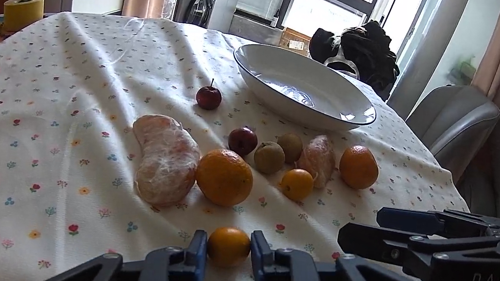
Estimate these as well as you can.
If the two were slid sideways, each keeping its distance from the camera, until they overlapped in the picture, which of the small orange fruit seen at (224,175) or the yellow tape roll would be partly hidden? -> the yellow tape roll
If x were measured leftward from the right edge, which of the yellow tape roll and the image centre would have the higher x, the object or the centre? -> the object
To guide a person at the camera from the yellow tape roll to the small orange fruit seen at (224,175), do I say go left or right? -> right
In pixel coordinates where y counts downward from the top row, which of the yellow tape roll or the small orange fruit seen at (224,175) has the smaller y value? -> the yellow tape roll
